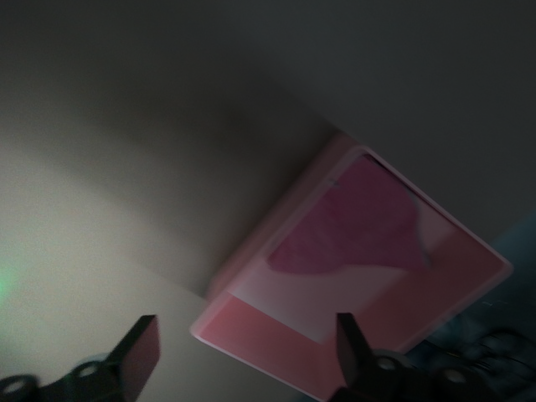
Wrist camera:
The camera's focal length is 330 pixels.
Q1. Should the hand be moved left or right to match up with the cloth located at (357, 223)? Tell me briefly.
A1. For the cloth located at (357, 223), it's right.

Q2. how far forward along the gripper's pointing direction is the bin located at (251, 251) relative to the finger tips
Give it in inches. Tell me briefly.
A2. Approx. 9.1 inches.

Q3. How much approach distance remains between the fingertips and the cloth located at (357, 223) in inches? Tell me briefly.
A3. 11.0 inches in the pointing direction.

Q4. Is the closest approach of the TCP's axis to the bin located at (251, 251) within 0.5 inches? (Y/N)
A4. N

